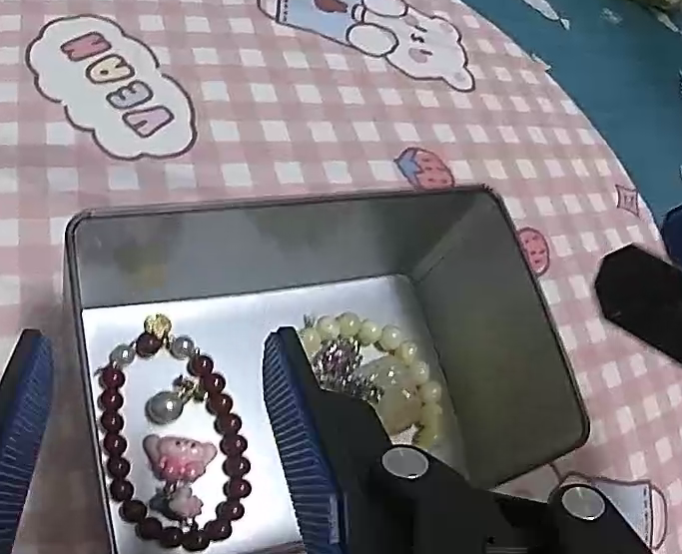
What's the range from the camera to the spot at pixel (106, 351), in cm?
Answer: The depth is 20 centimeters.
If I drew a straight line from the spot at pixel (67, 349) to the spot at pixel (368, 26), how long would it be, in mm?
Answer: Roughly 255 millimeters in a straight line.
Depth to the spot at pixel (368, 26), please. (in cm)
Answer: The depth is 35 centimeters.
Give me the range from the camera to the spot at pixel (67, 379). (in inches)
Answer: Roughly 8 inches.
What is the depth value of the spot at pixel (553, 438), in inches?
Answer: It's 8 inches away.
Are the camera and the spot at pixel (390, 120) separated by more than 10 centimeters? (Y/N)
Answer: Y.
